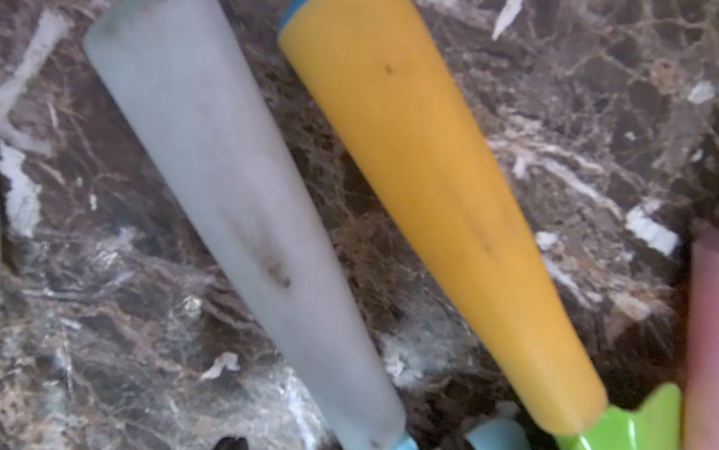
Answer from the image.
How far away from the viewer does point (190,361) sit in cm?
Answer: ~11.0 centimeters.
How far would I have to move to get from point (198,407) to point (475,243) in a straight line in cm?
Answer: ~8.5 centimeters.
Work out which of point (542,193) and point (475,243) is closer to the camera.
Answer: Point (475,243).
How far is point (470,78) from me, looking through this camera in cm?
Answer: ~10.2 centimeters.
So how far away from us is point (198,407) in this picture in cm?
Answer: ~11.4 centimeters.
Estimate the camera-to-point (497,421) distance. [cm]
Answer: ~11.7 centimeters.
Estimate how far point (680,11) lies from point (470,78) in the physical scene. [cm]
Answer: ~5.3 centimeters.
